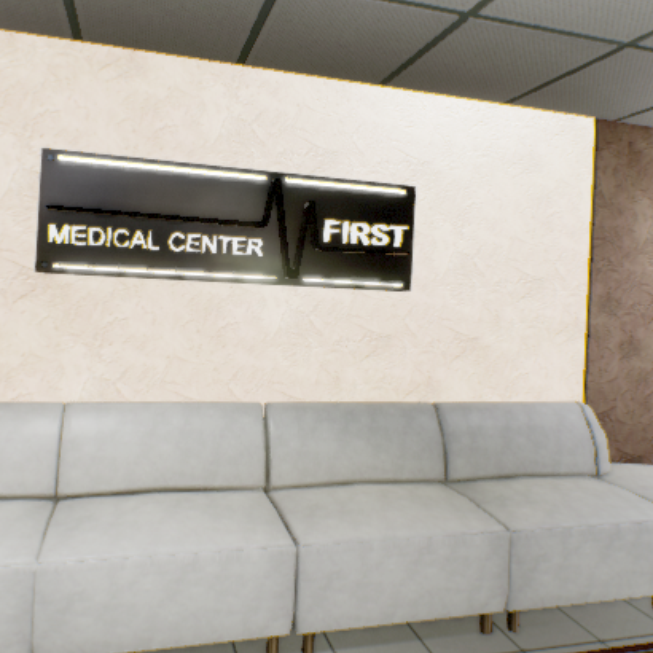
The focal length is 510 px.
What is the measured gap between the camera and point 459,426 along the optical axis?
373 centimetres

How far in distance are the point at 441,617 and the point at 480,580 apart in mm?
280

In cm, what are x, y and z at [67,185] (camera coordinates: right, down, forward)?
(-156, -85, 281)

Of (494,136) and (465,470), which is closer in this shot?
(465,470)

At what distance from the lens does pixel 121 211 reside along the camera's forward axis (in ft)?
9.65

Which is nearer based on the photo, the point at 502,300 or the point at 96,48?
the point at 96,48

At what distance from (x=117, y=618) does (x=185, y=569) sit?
36 centimetres

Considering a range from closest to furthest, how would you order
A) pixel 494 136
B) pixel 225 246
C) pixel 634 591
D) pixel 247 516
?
pixel 247 516 < pixel 225 246 < pixel 634 591 < pixel 494 136

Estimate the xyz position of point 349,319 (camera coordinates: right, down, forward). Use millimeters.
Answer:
(139, -66, 3612)

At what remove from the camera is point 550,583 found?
3173 millimetres

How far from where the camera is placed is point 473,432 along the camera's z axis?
3.75 metres

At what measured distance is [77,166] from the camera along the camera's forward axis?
2823 mm

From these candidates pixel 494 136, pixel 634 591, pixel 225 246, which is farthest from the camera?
pixel 494 136

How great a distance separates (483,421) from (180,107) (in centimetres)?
295

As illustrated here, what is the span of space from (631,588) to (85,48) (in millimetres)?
4575

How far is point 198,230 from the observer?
3.12 meters

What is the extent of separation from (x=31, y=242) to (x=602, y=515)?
12.3ft

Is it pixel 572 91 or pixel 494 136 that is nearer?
pixel 572 91

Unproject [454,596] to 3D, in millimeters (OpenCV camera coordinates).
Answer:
(646, 1405, 2960)

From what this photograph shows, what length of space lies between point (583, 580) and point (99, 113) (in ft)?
12.9

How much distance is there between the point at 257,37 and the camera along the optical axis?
2.79 metres

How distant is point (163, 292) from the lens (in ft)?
10.3

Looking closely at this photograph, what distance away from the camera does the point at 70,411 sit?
2840mm
